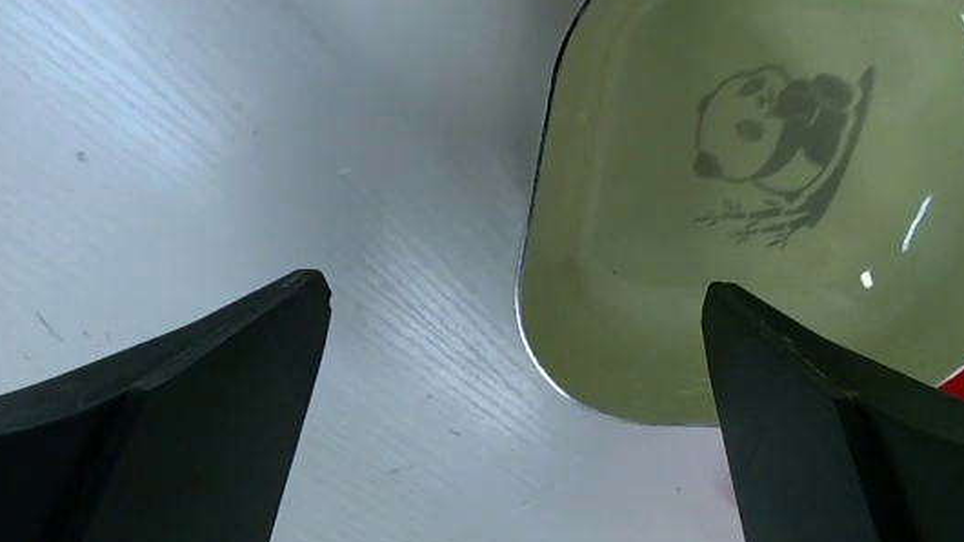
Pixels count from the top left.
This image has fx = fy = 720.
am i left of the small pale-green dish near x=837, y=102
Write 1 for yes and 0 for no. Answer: 1
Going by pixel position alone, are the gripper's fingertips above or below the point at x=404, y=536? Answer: above
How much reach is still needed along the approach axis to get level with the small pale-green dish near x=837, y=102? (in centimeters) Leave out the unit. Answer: 6.8
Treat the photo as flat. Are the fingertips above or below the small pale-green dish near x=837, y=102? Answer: below
